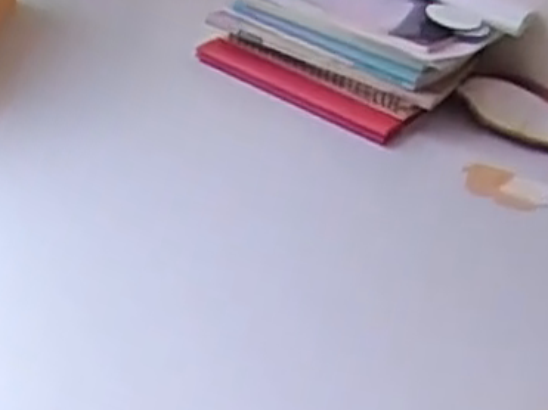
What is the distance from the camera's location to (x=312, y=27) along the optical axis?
0.968m

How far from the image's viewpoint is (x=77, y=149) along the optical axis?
1081 millimetres

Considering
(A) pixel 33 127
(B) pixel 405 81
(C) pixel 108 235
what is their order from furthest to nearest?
(C) pixel 108 235
(A) pixel 33 127
(B) pixel 405 81

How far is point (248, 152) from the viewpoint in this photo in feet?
3.451

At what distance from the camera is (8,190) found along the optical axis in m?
1.132

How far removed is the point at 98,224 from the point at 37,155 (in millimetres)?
134

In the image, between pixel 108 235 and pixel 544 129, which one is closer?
pixel 544 129

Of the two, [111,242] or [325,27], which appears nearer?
[325,27]

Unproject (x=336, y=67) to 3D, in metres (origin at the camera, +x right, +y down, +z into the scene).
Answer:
(0.057, -0.129, 0.957)

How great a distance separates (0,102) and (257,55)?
266 mm

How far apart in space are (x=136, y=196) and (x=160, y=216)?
0.042 m

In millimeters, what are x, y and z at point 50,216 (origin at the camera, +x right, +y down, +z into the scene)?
(-261, 13, 1167)

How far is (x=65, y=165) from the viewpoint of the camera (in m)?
1.102

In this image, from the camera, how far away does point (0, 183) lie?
3.677 feet

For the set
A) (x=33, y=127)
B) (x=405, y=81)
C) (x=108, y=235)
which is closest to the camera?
(x=405, y=81)

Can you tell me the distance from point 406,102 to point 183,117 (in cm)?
22.8

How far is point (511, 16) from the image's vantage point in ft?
3.997

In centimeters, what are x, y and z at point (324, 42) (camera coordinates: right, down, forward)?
(4.6, -15.5, 96.8)

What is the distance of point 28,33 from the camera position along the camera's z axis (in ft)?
3.220

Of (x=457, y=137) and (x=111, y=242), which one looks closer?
(x=457, y=137)

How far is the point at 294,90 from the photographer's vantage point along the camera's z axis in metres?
0.951

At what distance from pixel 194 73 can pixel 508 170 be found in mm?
302

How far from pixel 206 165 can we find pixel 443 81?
267mm
